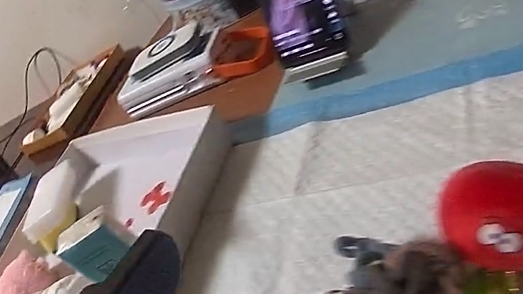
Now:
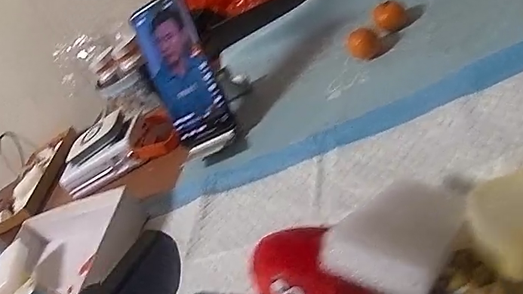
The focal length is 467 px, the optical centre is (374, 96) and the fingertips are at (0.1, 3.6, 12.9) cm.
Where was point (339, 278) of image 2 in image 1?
out of view
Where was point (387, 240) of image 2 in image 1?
out of view
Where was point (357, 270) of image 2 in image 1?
out of view
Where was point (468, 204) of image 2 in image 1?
out of view
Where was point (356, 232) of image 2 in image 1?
out of view
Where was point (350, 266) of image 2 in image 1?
out of view
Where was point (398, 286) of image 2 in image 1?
out of view
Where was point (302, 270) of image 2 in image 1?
[522, 211]
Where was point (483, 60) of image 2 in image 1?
out of view
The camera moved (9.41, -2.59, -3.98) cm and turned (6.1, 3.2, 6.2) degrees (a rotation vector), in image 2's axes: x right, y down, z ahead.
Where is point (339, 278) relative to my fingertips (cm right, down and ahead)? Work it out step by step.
In image 1: out of view, so can't triangulate
Estimated depth ≈ 21.9 cm
Right of the camera ≈ -1.7 cm
Down from the camera ≈ 9.0 cm
From the fingertips = (right, down, depth) - fingertips = (-1.7, 9.0, 21.9) - (0.1, 3.6, 12.9) = (-1.8, 5.4, 9.0) cm
Between the fingers? no
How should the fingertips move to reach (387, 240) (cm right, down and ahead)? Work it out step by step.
In image 1: out of view, so can't triangulate
Estimated depth ≈ 20.5 cm
Right of the camera ≈ 0.6 cm
Down from the camera ≈ 6.5 cm
From the fingertips = (right, down, depth) - fingertips = (0.6, 6.5, 20.5) - (0.1, 3.6, 12.9) = (0.5, 2.9, 7.6) cm
Between the fingers? no
